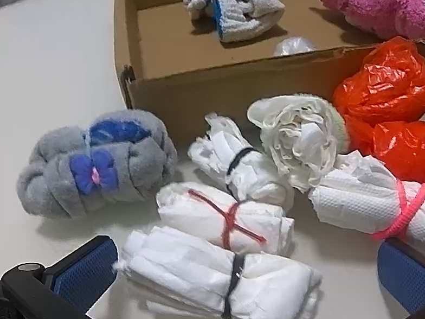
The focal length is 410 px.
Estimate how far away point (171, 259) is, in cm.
13.2
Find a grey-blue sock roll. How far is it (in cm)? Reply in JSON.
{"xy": [92, 169], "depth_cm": 16.2}
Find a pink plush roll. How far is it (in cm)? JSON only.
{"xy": [414, 0], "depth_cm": 24.4}
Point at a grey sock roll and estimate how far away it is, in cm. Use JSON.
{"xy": [131, 169], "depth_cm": 16.4}
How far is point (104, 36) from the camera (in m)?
0.329
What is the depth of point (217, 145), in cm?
18.1
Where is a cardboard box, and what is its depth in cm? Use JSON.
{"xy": [229, 85], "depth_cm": 18.9}
